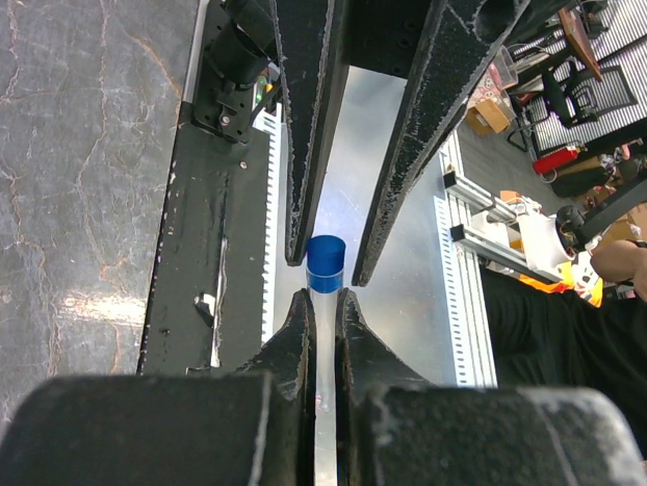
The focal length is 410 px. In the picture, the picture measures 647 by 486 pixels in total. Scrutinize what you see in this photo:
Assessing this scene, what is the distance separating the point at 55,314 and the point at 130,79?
0.244 meters

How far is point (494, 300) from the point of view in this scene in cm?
84.7

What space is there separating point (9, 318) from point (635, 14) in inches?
159.00

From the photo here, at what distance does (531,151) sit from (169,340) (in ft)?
12.645

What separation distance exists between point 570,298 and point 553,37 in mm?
2813

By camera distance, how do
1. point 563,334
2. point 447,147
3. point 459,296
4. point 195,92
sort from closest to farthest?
point 195,92 < point 459,296 < point 447,147 < point 563,334

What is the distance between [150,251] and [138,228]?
2.3 centimetres

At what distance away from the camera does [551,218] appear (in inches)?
35.42

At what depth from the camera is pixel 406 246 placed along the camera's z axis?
0.644m

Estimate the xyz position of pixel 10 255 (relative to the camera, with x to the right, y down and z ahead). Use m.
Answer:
(-0.233, 0.009, 0.305)

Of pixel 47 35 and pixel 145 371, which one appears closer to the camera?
pixel 145 371

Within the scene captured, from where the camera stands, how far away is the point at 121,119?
15.57 inches

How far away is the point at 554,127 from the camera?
338.5cm

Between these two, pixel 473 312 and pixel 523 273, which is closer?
pixel 473 312

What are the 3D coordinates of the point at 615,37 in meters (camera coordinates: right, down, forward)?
(2.225, -1.563, 3.031)

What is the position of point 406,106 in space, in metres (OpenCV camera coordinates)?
(0.021, -0.034, 0.101)

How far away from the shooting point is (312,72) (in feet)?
0.331

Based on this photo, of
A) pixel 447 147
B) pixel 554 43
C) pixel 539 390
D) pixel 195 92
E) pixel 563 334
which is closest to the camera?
pixel 539 390

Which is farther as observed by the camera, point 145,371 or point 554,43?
point 554,43

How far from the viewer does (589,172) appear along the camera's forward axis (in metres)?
3.291

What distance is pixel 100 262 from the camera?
13.55 inches

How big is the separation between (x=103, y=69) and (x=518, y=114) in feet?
12.269

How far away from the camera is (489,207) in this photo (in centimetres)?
85.2
